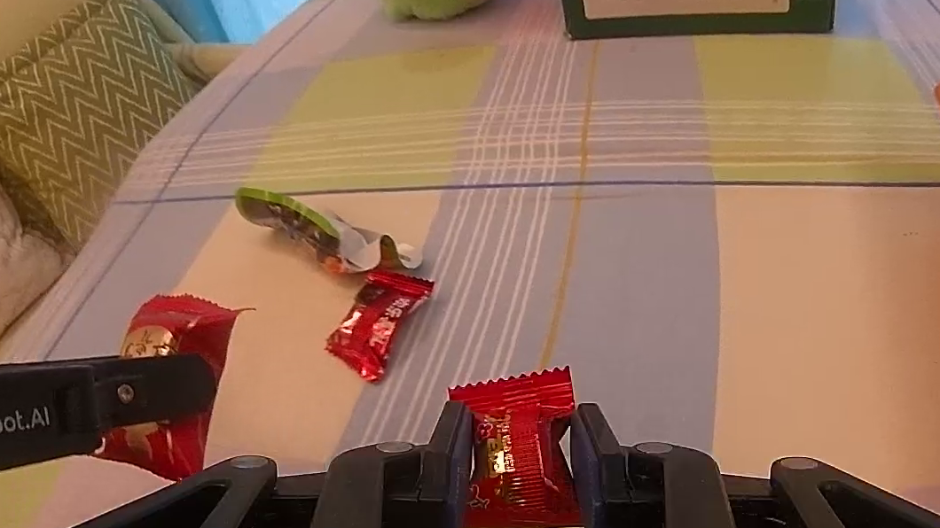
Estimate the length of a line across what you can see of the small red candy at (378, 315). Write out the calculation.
Real size ≈ 5.0 cm
Opposite edges: (350, 366), (403, 273)
Apparent size = sqrt((403 - 350)^2 + (366 - 273)^2) = 107 px
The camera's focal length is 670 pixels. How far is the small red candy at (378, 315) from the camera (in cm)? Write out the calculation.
Distance = focal length * real size / apparent size = 670 * 5.0 / 107 = 31.3 cm
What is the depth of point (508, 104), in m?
0.426
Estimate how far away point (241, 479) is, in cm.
8.3
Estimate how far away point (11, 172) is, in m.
0.894
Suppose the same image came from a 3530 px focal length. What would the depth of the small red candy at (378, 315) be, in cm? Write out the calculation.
Distance = focal length * real size / apparent size = 3530 * 5.0 / 107 = 165.0 cm
